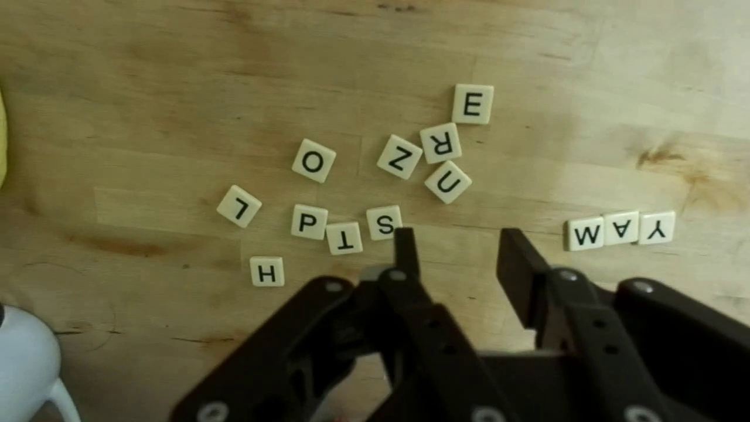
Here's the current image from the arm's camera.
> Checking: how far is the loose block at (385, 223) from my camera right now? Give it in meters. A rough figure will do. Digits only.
0.24
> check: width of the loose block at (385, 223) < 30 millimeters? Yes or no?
Yes
